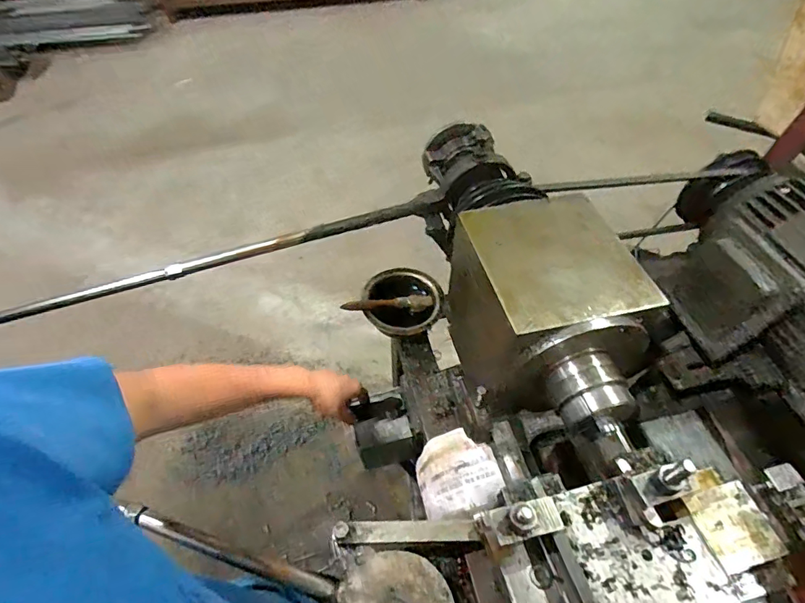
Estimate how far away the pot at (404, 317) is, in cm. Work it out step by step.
Edges: (360, 296), (444, 296)
Physical size across the line of sight ≈ 13.8 cm
Apparent size = 444 - 360 = 84 px
Focal length ≈ 450 px
Distance from the camera = focal length · physical size / apparent size = 450 · 13.8 / 84 = 73.9 cm
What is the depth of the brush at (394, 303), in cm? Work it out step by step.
Edges: (341, 304), (433, 304)
Physical size across the line of sight ≈ 14.9 cm
Apparent size = 433 - 341 = 92 px
Distance from the camera = focal length · physical size / apparent size = 450 · 14.9 / 92 = 72.9 cm
